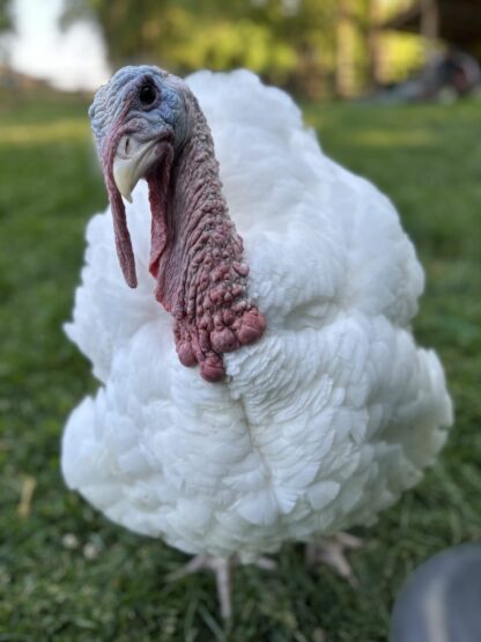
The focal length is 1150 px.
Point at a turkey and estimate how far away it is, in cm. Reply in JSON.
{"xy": [242, 330], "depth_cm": 111.4}
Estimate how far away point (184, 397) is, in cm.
115.9
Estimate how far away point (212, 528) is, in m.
1.228
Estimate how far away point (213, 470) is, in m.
1.166
